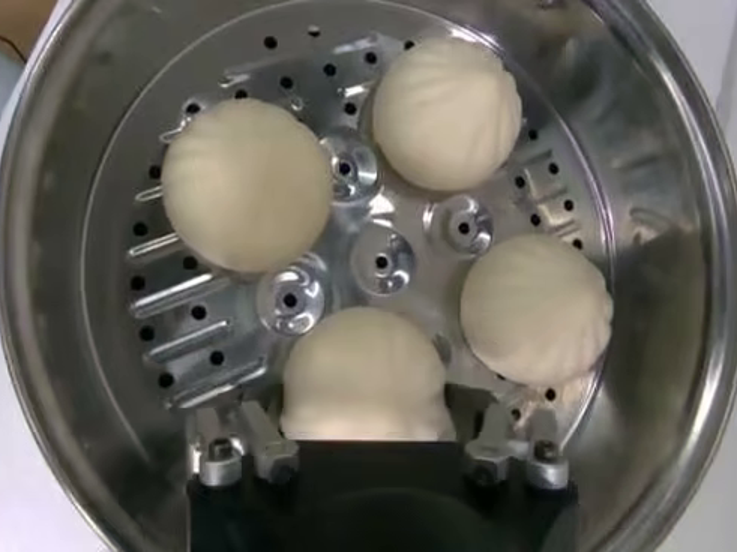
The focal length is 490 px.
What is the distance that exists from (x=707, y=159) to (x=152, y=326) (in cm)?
26.0

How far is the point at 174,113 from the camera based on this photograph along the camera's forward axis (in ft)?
0.768

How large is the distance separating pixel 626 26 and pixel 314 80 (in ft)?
0.486

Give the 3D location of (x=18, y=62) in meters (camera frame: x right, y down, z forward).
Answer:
(-0.614, -0.375, 0.826)

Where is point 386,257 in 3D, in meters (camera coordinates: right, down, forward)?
(0.009, -0.009, 0.252)

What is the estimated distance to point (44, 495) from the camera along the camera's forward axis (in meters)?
0.324

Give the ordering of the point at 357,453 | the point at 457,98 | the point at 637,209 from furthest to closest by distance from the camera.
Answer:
the point at 637,209 → the point at 457,98 → the point at 357,453

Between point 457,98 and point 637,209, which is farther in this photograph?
point 637,209

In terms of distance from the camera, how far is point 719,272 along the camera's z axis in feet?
0.710

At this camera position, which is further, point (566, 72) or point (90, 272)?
point (566, 72)

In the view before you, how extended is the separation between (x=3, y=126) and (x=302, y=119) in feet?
0.832

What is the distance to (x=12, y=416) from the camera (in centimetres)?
32.5

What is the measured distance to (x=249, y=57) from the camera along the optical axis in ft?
0.807

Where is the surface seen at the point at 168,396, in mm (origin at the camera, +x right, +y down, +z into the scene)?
(-91, 55, 218)

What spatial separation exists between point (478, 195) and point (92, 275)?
0.193 metres

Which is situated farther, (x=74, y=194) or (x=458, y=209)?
(x=458, y=209)

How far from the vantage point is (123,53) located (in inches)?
7.54

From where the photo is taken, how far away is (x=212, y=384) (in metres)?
0.225

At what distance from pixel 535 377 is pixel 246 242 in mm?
148

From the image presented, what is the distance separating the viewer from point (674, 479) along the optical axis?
0.207 meters

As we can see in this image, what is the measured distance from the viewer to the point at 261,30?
0.248 metres

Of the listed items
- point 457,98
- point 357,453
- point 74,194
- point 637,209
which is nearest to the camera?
point 357,453

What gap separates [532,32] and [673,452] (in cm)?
21.3
